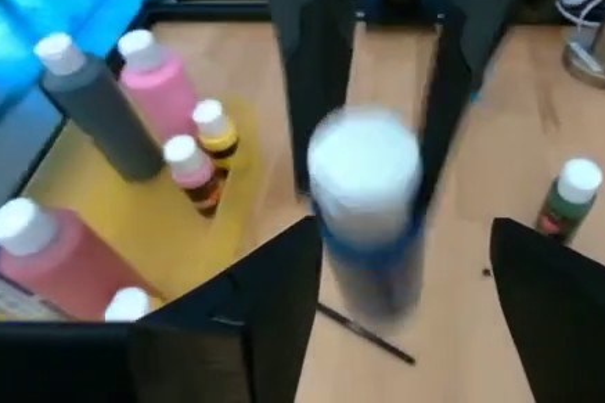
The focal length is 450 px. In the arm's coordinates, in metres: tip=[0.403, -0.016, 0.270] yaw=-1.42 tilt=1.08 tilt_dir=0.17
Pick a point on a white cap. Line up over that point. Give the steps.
White cap: pixel (20, 229)
Spot straight below the gripper: (405, 236)
Error right in the picture ~ -0.211 m
Error up in the picture ~ 0.079 m
Picture right, in the arm's axes = (cos(yaw), sin(yaw)) = (cos(-1.42), sin(-1.42)) = (0.150, -0.989)
Picture up, in the arm's axes = (-sin(yaw), cos(yaw)) = (0.989, 0.150)
Move = error right * picture right + error up * picture up = -0.211 * (0.150, -0.989) + 0.079 * (0.989, 0.150) = (0.046, 0.221) m
Target = tip + move = (0.403, -0.016) + (0.046, 0.221) = (0.449, 0.205) m
Distance to move = sqrt(0.046**2 + 0.221**2) = 0.226 m
Lined up to begin with (within 0.02 m)? 0.226 >= 0.02, so no
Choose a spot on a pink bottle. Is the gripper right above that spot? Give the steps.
Pink bottle: pixel (155, 82)
Spot straight below the gripper: (405, 236)
Error right in the picture ~ -0.186 m
Error up in the picture ~ 0.229 m
Picture right, in the arm's axes = (cos(yaw), sin(yaw)) = (cos(-1.42), sin(-1.42)) = (0.150, -0.989)
Picture up, in the arm's axes = (-sin(yaw), cos(yaw)) = (0.989, 0.150)
Move = error right * picture right + error up * picture up = -0.186 * (0.150, -0.989) + 0.229 * (0.989, 0.150) = (0.199, 0.218) m
Target = tip + move = (0.403, -0.016) + (0.199, 0.218) = (0.602, 0.202) m
Distance to move = sqrt(0.199**2 + 0.218**2) = 0.295 m
Lined up (within 0.02 m)? 0.295 >= 0.02, so no
